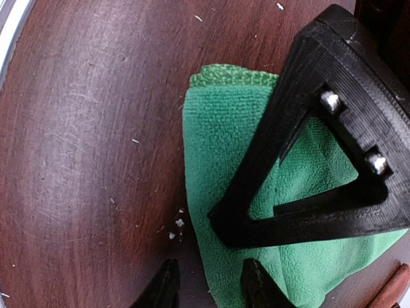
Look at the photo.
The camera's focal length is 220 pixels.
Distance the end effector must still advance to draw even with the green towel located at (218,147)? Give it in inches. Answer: About 0.3 in
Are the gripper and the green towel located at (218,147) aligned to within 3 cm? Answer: Nope
